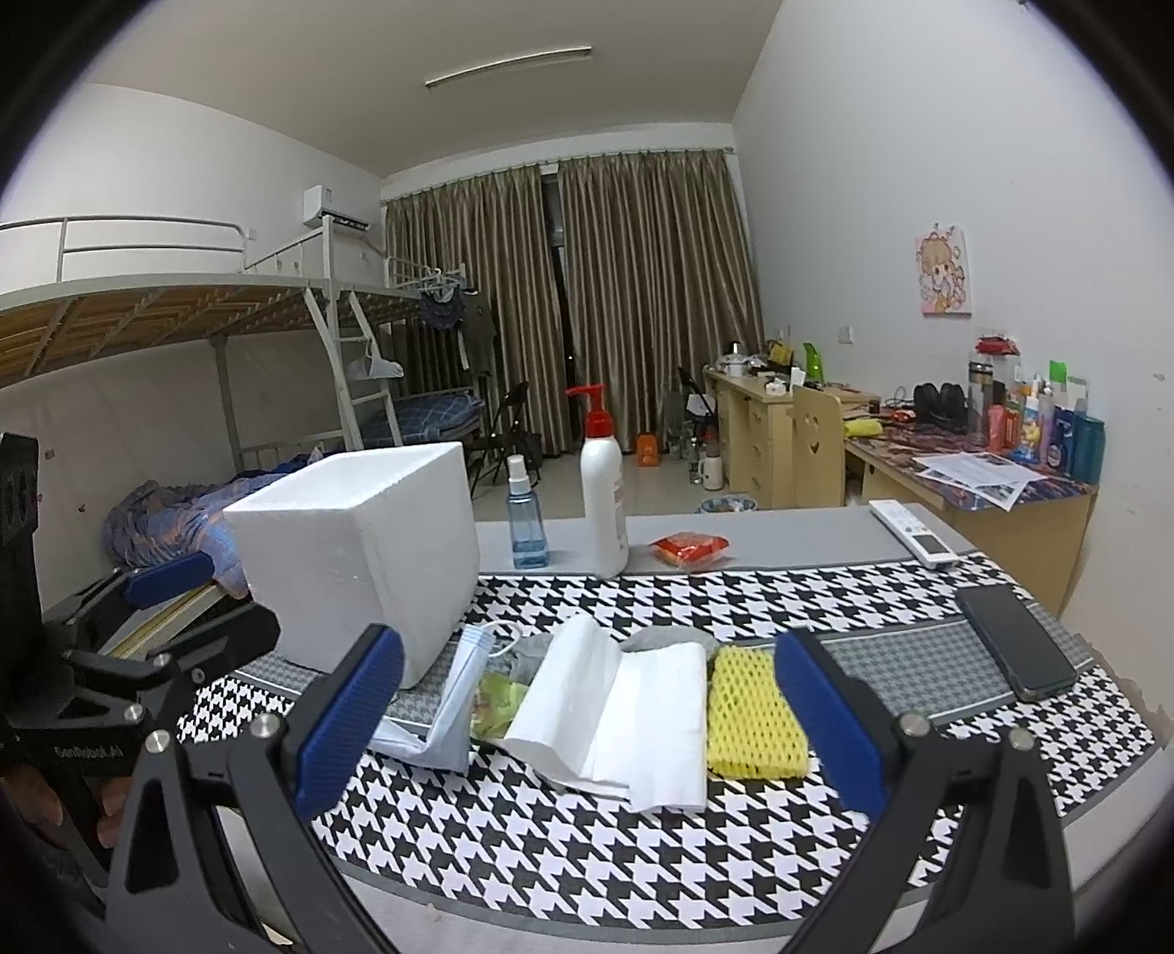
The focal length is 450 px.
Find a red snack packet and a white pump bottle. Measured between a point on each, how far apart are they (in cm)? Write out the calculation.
Red snack packet: at (690, 550), depth ≈ 47.2 cm
White pump bottle: at (602, 500), depth ≈ 44.6 cm
Difference across the image ≈ 10.9 cm
Depth difference = 47.2 − 44.6 = 2.6 cm
Straight-line distance = √(difference across the image² + depth difference²) = √(10.9² + 2.6²) = 11.2 cm
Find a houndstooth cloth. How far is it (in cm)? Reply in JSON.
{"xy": [660, 822], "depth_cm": 20.2}
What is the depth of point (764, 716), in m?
0.25
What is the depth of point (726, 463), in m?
2.83
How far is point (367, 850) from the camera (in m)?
0.18
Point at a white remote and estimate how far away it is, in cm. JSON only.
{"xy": [911, 531], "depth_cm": 44.4}
